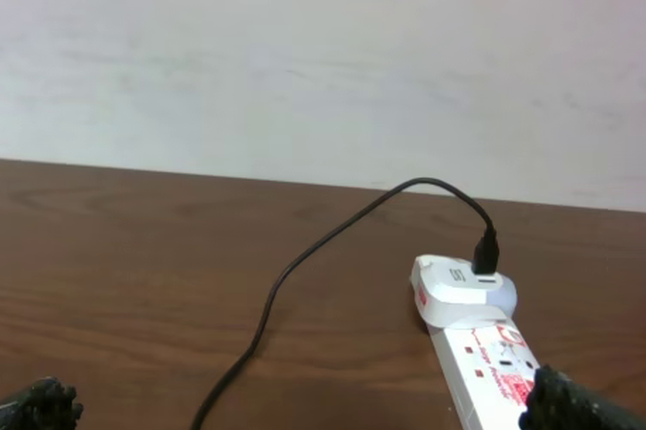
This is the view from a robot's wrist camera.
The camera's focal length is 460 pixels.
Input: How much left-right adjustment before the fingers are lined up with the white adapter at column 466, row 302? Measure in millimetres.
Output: 125 millimetres right
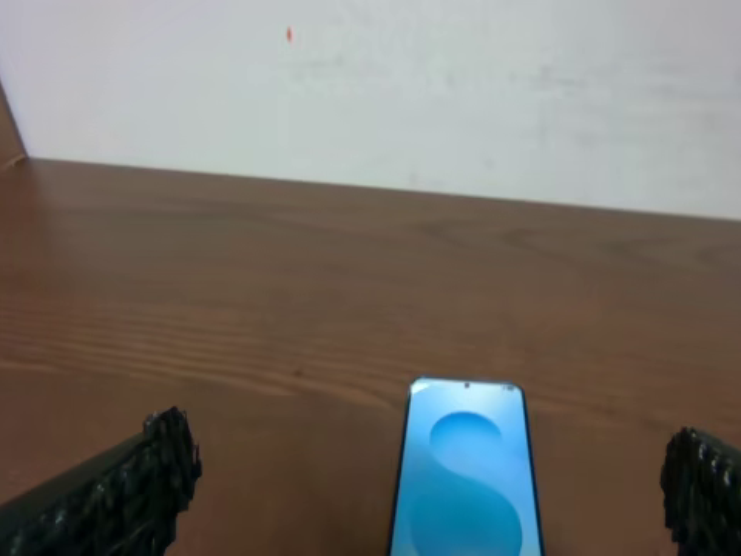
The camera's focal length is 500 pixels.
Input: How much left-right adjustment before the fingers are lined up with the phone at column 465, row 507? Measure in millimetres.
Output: 18 millimetres right
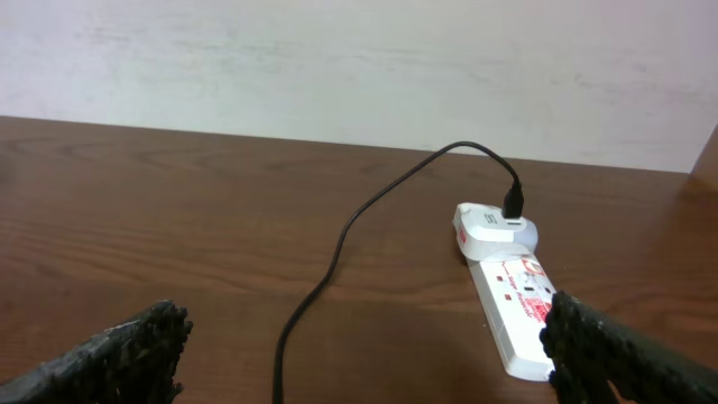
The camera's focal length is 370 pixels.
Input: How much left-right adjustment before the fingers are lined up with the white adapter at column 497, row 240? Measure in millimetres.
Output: 125 millimetres right
